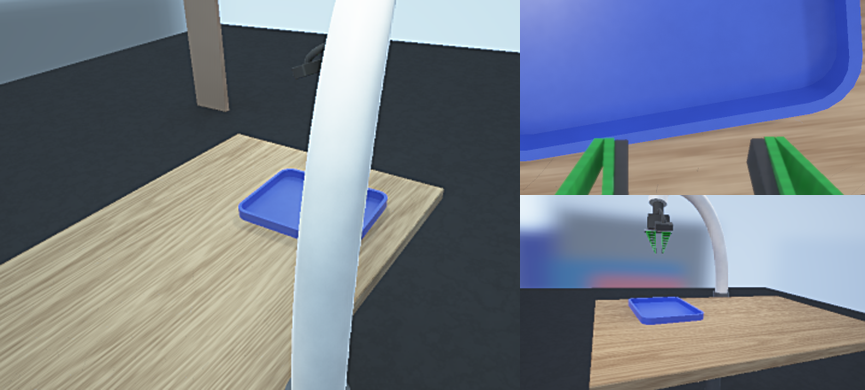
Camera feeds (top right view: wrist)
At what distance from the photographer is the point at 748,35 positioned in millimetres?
311

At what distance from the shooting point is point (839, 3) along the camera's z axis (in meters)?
0.298

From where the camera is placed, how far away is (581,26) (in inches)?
11.84

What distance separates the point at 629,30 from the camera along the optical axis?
304mm

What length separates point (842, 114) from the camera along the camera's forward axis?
342mm

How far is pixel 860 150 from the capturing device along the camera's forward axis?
1.160ft

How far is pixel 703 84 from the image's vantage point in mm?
322

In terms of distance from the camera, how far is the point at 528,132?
1.072ft
